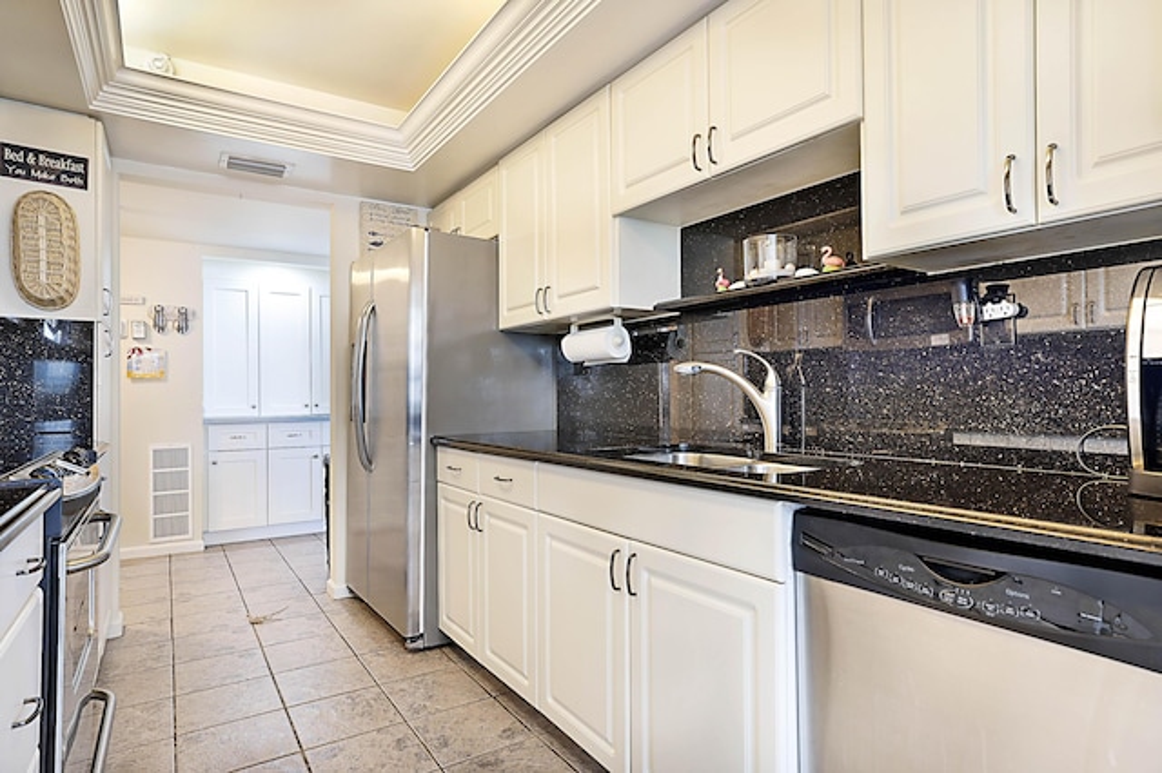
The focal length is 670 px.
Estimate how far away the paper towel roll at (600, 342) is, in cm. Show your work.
Opposite edges: (561, 353), (631, 338)
Real size ≈ 27.6 cm
Size in the image = √((631 − 561)² + (353 − 338)²) = 72 px
Depth = focal length × real size ÷ size in the image = 670 × 27.6 ÷ 72 = 256.8 cm
